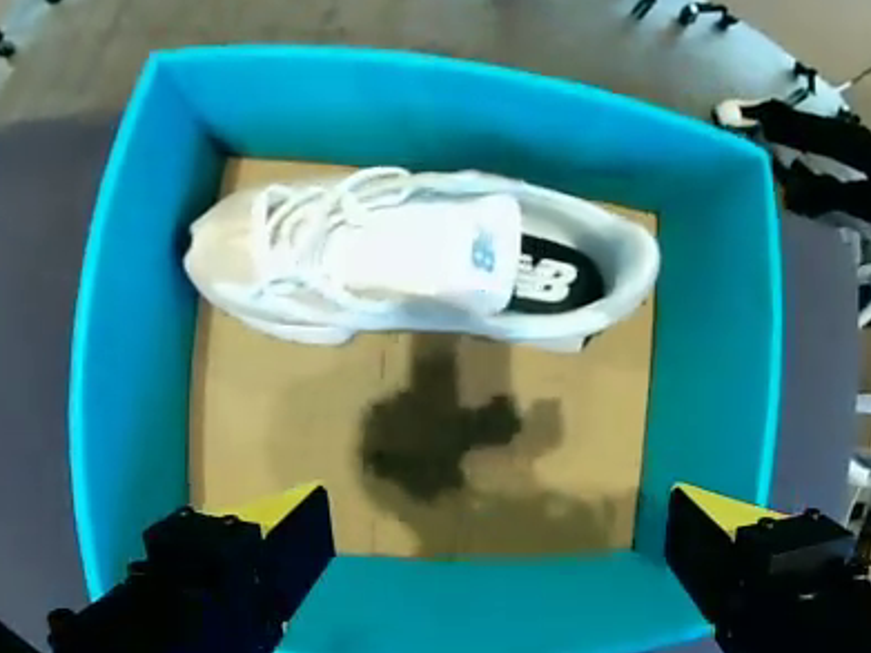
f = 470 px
Query: If the tongue and the black insole swapped places, which one would move leftward in the picture, the black insole or the tongue?
Result: The black insole
Query: To move the black insole onto the spot of the tongue by the shortest path, which way does it go in the image, left or right?
Result: Left
Query: Treating the picture as a map oriented with south at the top, which is further south: the shoebox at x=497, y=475 or the black insole?
Result: The black insole
Query: Taking the top-left corner as the origin, which would have the maximum y pixel coordinate, the shoebox or the black insole?
Result: The shoebox
